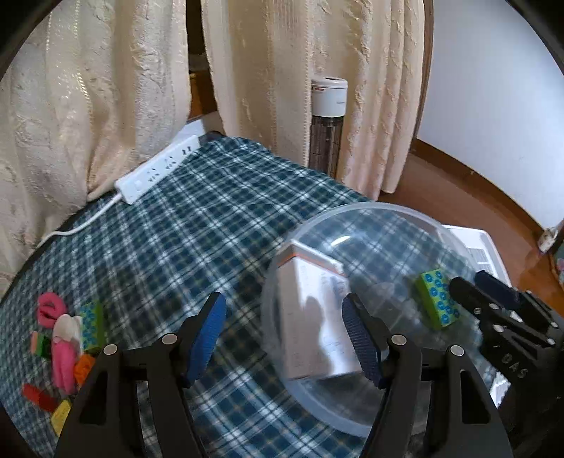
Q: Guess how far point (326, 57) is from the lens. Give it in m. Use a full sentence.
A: Along the camera's viewing axis, point (326, 57) is 0.528 m out.
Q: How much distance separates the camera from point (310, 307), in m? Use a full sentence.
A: Looking through the camera, point (310, 307) is about 0.138 m away.
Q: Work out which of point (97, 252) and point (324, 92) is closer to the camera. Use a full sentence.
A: Of the two, point (97, 252) and point (324, 92), the one nearest the camera is point (97, 252).
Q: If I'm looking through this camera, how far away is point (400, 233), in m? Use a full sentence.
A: Measured from the camera, point (400, 233) is 0.236 m away.
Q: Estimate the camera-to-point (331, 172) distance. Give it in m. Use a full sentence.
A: In this image, the depth of point (331, 172) is roughly 0.654 m.
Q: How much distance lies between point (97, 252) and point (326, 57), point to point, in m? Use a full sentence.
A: Measured in 3D, the distance from point (97, 252) to point (326, 57) is 0.813 m.
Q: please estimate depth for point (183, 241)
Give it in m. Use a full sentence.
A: The camera sees point (183, 241) at a depth of 0.244 m.
